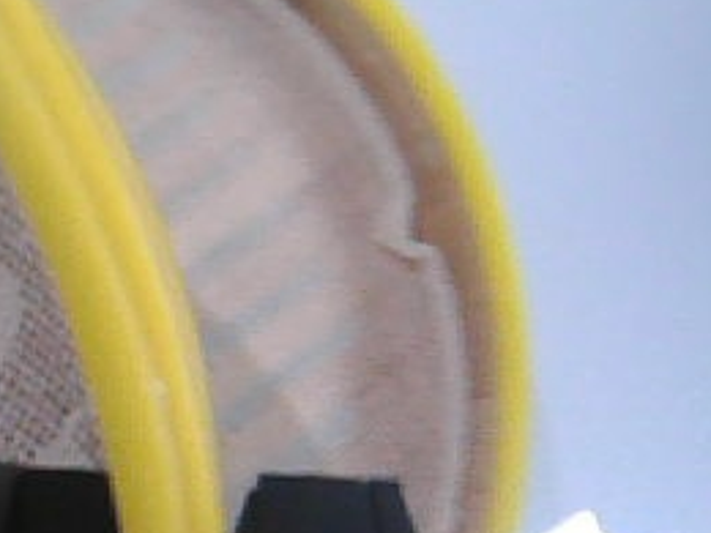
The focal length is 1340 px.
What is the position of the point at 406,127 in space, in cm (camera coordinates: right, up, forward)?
(0.9, 2.6, 25.2)

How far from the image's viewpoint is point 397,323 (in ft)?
0.82

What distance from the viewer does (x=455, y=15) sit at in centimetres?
32.5

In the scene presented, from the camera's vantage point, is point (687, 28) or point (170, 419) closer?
point (170, 419)

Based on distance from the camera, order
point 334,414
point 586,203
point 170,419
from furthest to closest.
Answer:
point 586,203
point 334,414
point 170,419

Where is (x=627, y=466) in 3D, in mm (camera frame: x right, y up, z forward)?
(61, -46, 317)

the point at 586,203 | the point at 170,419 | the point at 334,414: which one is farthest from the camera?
the point at 586,203

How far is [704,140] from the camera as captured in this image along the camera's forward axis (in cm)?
33.8

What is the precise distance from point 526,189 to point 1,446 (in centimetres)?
20.4

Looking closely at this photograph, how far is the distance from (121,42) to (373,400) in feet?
0.27

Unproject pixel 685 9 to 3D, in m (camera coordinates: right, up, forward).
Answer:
(0.080, 0.063, 0.343)

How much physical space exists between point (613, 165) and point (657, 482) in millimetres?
75

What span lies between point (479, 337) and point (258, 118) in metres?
0.06

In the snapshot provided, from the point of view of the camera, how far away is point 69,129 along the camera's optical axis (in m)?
0.09

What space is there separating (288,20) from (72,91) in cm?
16.6

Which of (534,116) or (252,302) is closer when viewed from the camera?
(252,302)

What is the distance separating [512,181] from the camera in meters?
0.32

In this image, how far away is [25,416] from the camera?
0.447 ft

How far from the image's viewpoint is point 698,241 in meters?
0.33

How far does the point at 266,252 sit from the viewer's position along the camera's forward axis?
0.25m

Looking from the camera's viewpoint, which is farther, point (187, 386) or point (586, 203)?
point (586, 203)

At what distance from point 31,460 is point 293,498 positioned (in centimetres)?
3.9

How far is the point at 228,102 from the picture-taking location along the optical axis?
0.25 metres
